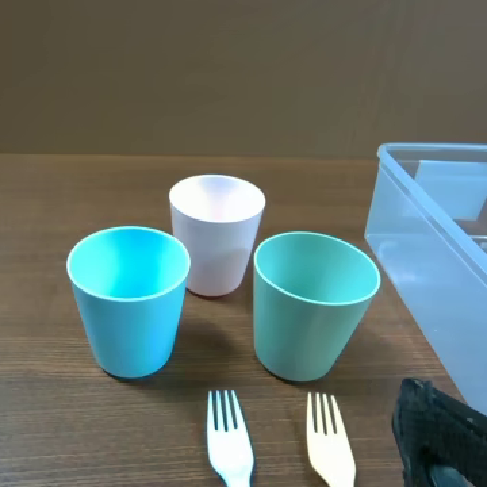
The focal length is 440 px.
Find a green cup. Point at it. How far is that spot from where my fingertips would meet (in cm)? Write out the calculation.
Where the fingertips would meet: pixel (182, 399), depth ≈ 9.5 cm
Green cup: pixel (315, 272), depth ≈ 31.8 cm
Forward = object depth − fingertip depth = 31.8 − 9.5 = 22.3 cm
Right of the fingertips ≈ 9.4 cm
Down from the fingertips ≈ -1.3 cm
Distance = √(forward² + right² + down²) = √(22.3² + 9.4² + (-1.3)²) = 24.2 cm
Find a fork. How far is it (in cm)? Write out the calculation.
Location: (232, 457)
Edges: (207, 441), (247, 436)
Span in the image = √((247 − 207)² + (441 − 436)²) = 40 px
Real span ≈ 2.4 cm
Depth = focal length × real span / span in the image = 440 × 2.4 / 40 = 26.4 cm
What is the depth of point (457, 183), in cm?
43.8
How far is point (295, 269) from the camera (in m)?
0.320
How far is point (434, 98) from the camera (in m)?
0.591
